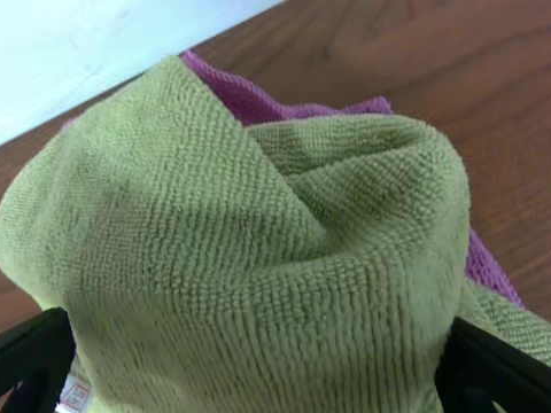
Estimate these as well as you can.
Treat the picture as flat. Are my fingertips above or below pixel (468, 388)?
The fingertips appear above pixel (468, 388) in the picture.
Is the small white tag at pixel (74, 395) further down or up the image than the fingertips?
The small white tag at pixel (74, 395) is further down in the image.
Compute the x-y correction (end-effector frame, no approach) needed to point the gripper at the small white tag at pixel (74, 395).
Shift it 6.0 cm left and 4.1 cm down.
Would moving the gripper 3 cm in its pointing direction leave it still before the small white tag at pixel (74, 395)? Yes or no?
No.
